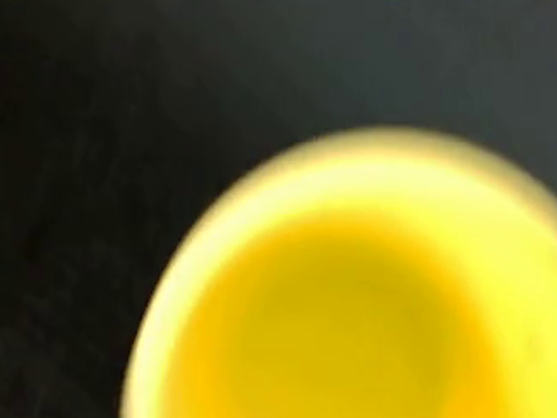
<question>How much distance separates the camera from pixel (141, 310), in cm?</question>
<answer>approximately 23 centimeters</answer>
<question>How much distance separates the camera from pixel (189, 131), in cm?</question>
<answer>approximately 24 centimeters</answer>
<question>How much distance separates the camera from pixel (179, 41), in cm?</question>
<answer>approximately 24 centimeters</answer>
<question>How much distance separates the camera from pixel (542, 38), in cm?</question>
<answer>approximately 24 centimeters</answer>
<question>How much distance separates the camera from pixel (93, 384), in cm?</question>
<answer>approximately 23 centimeters</answer>
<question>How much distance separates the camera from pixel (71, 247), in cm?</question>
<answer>approximately 24 centimeters</answer>
